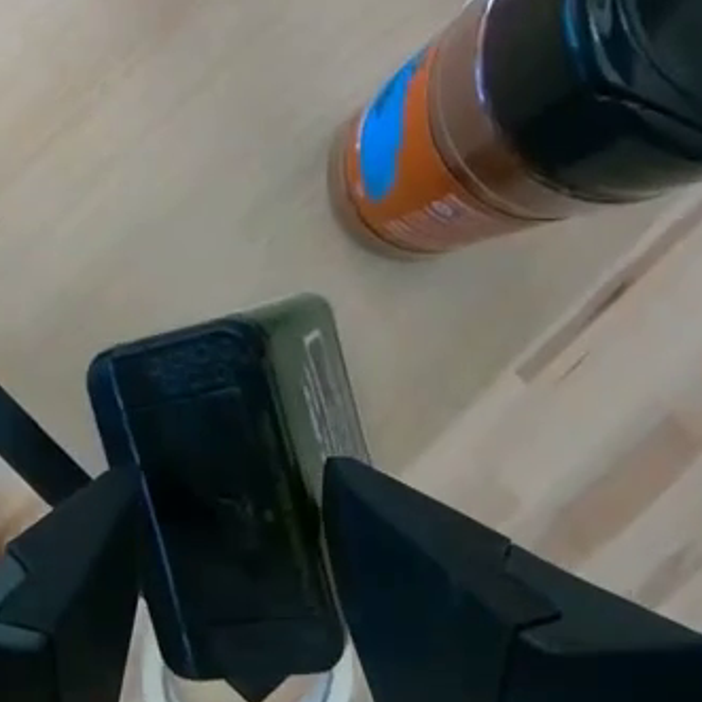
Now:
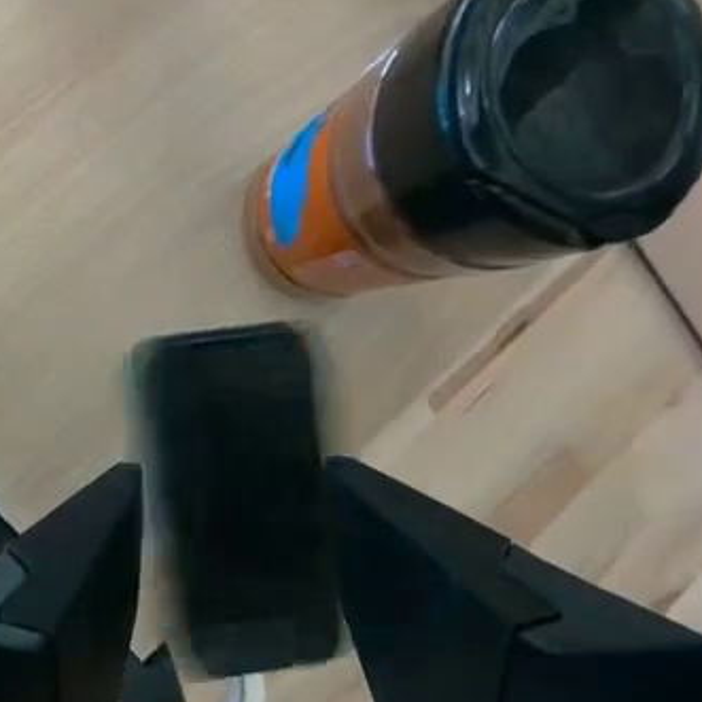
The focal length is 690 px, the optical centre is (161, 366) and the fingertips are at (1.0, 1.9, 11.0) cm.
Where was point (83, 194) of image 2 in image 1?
[162, 162]
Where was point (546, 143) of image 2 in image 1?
[690, 50]
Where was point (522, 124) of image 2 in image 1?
[662, 31]
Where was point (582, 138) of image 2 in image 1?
out of view
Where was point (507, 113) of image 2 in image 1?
[645, 21]
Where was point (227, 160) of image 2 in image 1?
[309, 119]
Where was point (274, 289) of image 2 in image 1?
[364, 250]
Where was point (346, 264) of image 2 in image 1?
[447, 212]
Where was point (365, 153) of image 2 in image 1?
[474, 85]
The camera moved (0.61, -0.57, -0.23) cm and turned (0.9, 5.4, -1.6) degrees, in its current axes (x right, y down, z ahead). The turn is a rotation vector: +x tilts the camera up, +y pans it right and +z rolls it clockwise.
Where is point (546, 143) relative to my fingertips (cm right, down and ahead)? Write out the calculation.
Match in image 1: (690, 50)
Lens distortion: small
Without the rotation = (690, 50) rotated by (-0.9, -5.4, 1.6) degrees = (598, 96)
Parallax in x = 598 - 546 = 52 px
Pixels from centre = 598 - 161 = 437 px
Depth = (focal length * move right - pixels from centre * move ahead) / parallax = (690 * 0.61 - 437 * (-0.23)) / 52 = (420.9 - (-100.51)) / 52 = 521.41 / 52 = 10.0 cm
Right of the camera = (x - centre x) * depth / focal length = (546 - 161) * 10.0 / 690 = 5.6 cm
Down from the camera = (y - centre y) * depth / focal length = (143 - 366) * 10.0 / 690 = -3.2 cm
Offset = (right, down, depth) - fingertips = (5.6, -3.2, 10.0) - (1.0, 1.9, 11.0) = (4.6, -5.1, -1.0) cm
Would closing now pinch that exact spot? no
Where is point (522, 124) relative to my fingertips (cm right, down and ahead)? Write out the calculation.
Match in image 1: (662, 31)
Lens distortion: small
Without the rotation = (662, 31) rotated by (-0.9, -5.4, 1.6) degrees = (574, 76)
Parallax in x = 574 - 522 = 52 px
Pixels from centre = 574 - 161 = 413 px
Depth = (focal length * move right - pixels from centre * move ahead) / parallax = (690 * 0.61 - 413 * (-0.23)) / 52 = (420.9 - (-94.99)) / 52 = 515.89 / 52 = 9.9 cm
Right of the camera = (x - centre x) * depth / focal length = (522 - 161) * 9.9 / 690 = 5.2 cm
Down from the camera = (y - centre y) * depth / focal length = (124 - 366) * 9.9 / 690 = -3.5 cm
Offset = (right, down, depth) - fingertips = (5.2, -3.5, 9.9) - (1.0, 1.9, 11.0) = (4.2, -5.4, -1.1) cm
Would closing now pinch that exact spot? no
